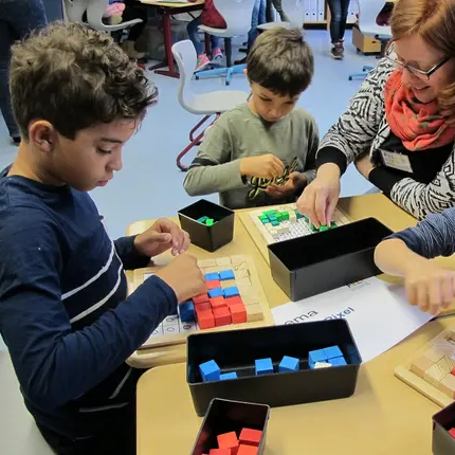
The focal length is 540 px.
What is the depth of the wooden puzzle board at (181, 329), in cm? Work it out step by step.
Opposite edges: (129, 289), (255, 267)
Physical span ≈ 25.1 cm
Apparent span = √((255 − 129)² + (289 − 267)²) = 128 px
Depth = focal length × physical span / apparent span = 540 × 25.1 / 128 = 105.9 cm
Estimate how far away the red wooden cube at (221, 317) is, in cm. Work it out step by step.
Opposite edges: (220, 306), (224, 325)
Physical span ≈ 3.7 cm
Apparent span = √((224 − 220)² + (325 − 306)²) = 19 px
Depth = focal length × physical span / apparent span = 540 × 3.7 / 19 = 105.2 cm
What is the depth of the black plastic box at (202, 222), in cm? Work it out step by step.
Opposite edges: (178, 217), (234, 217)
Physical span ≈ 13.1 cm
Apparent span = 234 − 178 = 56 px
Depth = focal length × physical span / apparent span = 540 × 13.1 / 56 = 126.3 cm
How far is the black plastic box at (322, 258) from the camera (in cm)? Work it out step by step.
Opposite edges: (270, 265), (392, 232)
Physical span ≈ 27.0 cm
Apparent span = √((392 − 270)² + (265 − 232)²) = 126 px
Depth = focal length × physical span / apparent span = 540 × 27.0 / 126 = 115.7 cm
